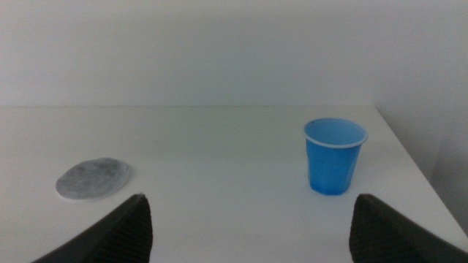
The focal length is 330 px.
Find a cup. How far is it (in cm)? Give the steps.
Location: (335, 136)
Opposite edges: (335, 118), (335, 194)
Size in the image = 194 - 118 = 76 px
Actual size ≈ 9.1 cm
Depth = focal length · actual size / size in the image = 330 · 9.1 / 76 = 39.5 cm
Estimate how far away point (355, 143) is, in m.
0.352
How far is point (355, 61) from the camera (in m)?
0.596
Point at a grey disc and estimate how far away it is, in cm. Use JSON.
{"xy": [96, 177], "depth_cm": 44.1}
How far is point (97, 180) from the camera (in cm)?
43.6
